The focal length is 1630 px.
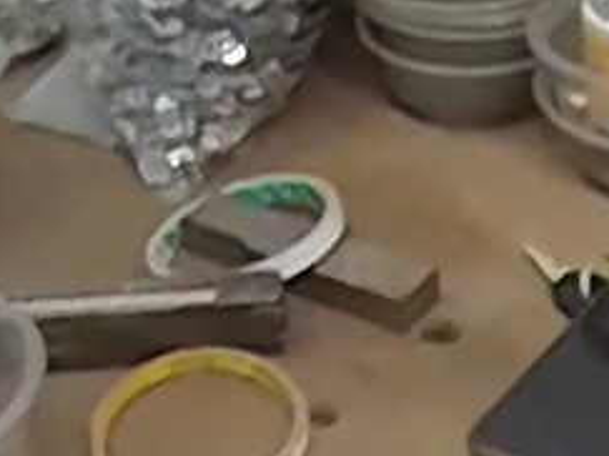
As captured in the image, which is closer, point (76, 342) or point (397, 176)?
point (76, 342)

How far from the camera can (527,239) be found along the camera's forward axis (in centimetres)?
71.8

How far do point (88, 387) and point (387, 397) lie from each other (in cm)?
11.8

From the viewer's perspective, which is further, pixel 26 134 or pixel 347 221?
pixel 26 134

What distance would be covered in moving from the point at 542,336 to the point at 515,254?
0.063 metres

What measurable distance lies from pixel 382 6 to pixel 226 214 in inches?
4.83

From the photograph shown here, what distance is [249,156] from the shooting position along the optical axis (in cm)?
79.5

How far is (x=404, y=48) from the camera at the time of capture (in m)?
0.780

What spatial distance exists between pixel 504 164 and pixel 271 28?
0.415 ft

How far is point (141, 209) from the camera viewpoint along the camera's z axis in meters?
0.772

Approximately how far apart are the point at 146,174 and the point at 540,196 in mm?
184

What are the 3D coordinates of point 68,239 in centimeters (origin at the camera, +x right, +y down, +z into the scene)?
(-11.0, 0.5, 78.3)

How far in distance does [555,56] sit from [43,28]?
0.970ft

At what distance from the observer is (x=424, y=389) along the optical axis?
25.85 inches

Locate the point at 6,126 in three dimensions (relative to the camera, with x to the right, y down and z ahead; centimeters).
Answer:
(-14.3, -4.9, 81.3)

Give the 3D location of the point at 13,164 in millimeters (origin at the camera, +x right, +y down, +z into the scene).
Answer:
(-139, -31, 810)

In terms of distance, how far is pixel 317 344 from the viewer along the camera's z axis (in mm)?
683

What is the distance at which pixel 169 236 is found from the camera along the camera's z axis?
0.734m

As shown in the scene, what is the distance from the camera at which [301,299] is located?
689 millimetres

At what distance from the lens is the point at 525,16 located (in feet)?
2.493
